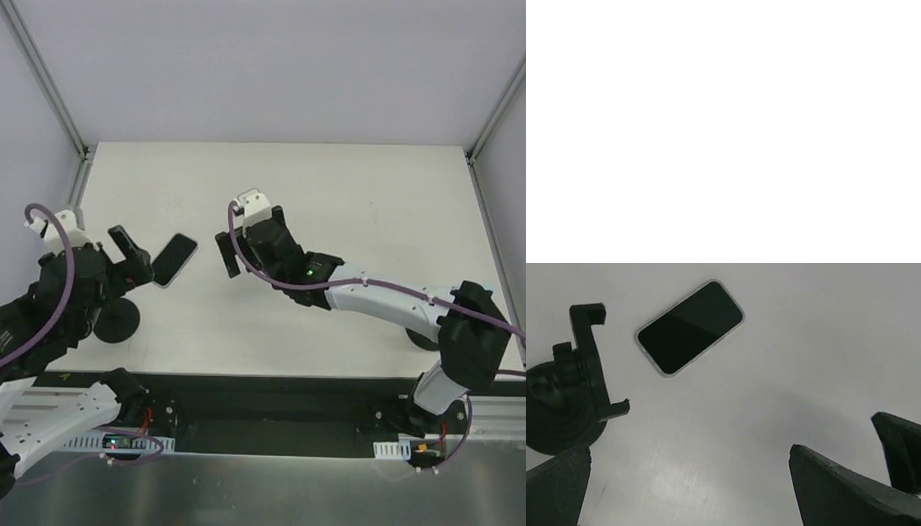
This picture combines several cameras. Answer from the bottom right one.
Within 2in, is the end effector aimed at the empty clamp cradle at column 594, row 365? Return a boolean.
false

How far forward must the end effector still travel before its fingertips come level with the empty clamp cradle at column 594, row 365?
approximately 7.3cm

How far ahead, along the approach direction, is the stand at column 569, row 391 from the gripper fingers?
approximately 7.2cm

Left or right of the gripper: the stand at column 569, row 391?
left

